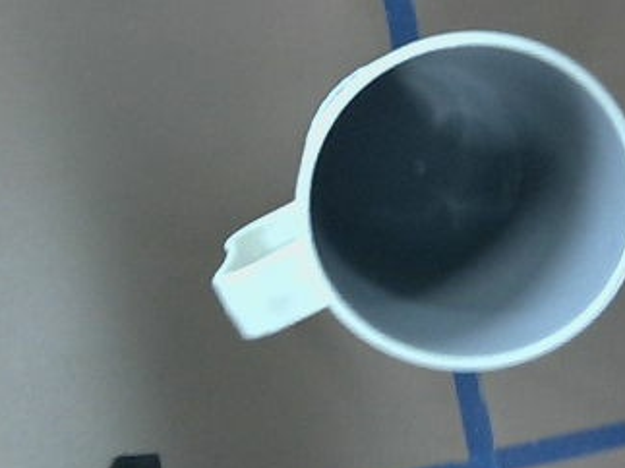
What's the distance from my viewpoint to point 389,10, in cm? 30.4 cm
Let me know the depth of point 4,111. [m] 0.308 m
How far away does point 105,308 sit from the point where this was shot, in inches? 12.7 in
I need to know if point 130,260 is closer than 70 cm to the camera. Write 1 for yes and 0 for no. 1
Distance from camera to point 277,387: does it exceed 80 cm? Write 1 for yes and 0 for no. 0
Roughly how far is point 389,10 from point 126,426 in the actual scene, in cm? 17.3 cm
